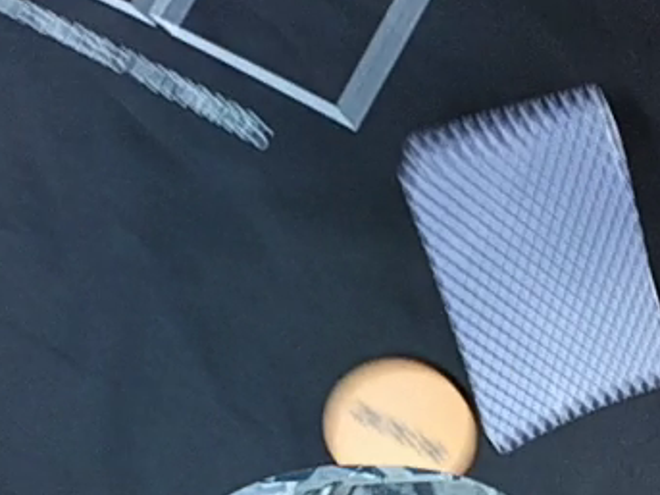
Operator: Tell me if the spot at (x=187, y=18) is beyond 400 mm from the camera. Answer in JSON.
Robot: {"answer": false}
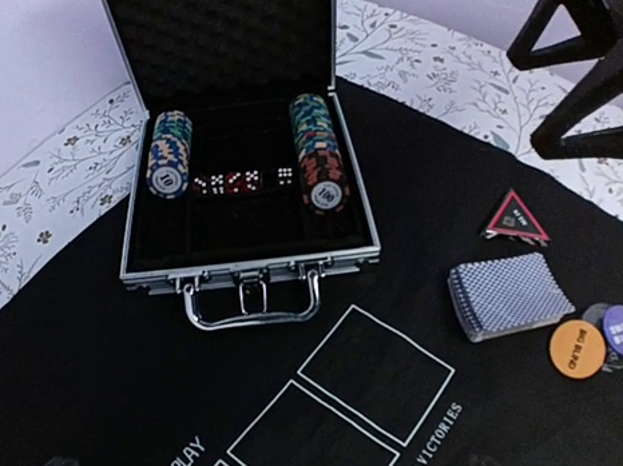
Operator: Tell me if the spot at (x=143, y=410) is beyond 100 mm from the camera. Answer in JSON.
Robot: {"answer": true}
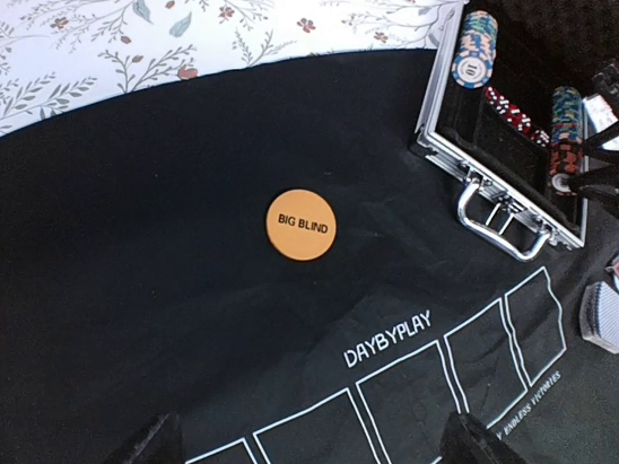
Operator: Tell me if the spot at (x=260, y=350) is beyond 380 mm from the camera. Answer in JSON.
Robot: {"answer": false}
